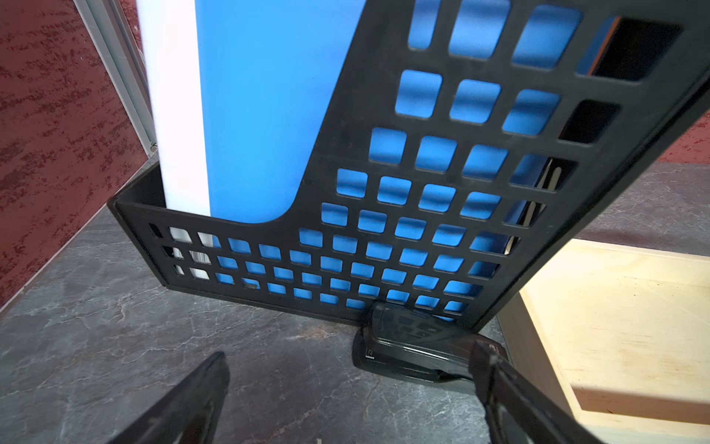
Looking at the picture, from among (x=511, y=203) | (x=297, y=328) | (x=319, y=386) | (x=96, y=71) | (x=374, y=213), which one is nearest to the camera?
(x=511, y=203)

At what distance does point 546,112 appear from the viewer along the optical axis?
0.321 feet

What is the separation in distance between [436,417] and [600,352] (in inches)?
6.28

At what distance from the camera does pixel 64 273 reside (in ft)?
0.695

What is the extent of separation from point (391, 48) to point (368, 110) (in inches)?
0.82

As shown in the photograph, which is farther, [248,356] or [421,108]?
[248,356]

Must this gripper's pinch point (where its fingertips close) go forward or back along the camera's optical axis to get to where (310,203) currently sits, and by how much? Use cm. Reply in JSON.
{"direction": "forward", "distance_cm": 3.7}

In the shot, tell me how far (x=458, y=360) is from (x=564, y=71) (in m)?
0.149

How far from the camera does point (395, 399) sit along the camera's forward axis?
17.4 centimetres

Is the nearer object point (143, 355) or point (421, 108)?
point (421, 108)

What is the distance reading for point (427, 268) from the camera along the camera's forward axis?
0.490 ft

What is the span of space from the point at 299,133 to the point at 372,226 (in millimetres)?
67

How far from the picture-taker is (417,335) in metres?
0.162

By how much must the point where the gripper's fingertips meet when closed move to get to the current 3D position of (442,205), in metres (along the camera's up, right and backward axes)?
(0.057, 0.045, -0.030)

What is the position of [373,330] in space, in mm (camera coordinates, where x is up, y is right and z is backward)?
(-66, 14, -160)

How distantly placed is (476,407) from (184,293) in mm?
241

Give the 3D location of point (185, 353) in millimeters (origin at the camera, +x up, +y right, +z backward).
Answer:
(-90, -120, -180)

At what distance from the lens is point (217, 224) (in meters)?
0.156

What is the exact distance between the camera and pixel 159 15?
5.31 inches

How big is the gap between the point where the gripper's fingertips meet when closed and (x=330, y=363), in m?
0.103

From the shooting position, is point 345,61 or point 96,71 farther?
point 96,71

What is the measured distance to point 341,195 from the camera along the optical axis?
126 mm

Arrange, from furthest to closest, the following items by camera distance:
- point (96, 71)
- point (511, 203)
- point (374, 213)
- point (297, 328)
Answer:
point (96, 71), point (297, 328), point (374, 213), point (511, 203)

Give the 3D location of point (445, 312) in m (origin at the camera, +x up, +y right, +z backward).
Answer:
(-0.060, 0.065, -0.174)

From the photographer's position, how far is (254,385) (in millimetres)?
171

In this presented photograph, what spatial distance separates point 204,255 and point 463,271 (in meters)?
0.175

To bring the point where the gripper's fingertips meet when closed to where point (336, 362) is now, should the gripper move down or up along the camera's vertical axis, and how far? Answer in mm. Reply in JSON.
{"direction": "down", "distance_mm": 49}
